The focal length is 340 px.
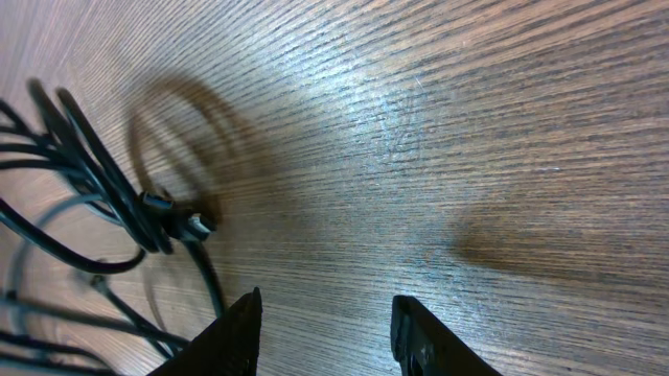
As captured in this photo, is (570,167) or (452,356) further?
(570,167)

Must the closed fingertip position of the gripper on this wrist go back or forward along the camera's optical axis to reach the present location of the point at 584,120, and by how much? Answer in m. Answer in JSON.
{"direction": "back", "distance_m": 0.017}

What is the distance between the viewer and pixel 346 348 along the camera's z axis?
5.80 inches

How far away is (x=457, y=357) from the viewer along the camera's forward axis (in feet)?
0.20

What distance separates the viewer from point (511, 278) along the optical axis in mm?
97

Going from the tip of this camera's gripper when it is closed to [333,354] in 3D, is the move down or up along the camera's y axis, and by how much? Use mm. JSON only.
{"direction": "down", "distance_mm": 41}

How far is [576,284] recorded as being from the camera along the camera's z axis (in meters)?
0.09

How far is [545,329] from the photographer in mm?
95

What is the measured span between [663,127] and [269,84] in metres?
0.12

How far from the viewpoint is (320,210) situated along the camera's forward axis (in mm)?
135

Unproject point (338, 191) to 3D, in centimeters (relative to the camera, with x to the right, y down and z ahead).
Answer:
(0.3, 0.2, 12.7)

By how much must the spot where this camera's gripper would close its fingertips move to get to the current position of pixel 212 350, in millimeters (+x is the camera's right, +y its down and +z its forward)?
(-22, -5, -33)

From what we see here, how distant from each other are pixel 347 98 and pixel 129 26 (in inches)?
5.89

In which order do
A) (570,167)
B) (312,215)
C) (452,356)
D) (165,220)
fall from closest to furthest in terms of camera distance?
(452,356), (570,167), (312,215), (165,220)

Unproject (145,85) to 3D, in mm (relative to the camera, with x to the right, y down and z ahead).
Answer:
(-105, -58, 191)

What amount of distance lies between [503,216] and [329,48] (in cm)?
7.6

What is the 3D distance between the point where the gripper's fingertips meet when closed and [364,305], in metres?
0.04

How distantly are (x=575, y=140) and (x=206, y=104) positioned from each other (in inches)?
5.77

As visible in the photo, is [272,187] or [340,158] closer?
[340,158]

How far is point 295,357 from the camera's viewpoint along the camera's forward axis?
0.17 m

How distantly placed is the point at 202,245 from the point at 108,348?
325 millimetres

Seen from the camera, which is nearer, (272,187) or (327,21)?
(327,21)

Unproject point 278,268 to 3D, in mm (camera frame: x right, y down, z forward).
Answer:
(-25, 39, 162)

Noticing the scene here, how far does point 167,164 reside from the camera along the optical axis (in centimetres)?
20.0

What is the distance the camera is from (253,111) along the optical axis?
0.14 meters

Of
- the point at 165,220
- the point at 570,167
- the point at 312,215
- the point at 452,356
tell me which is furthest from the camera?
the point at 165,220

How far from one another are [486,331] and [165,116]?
183 mm
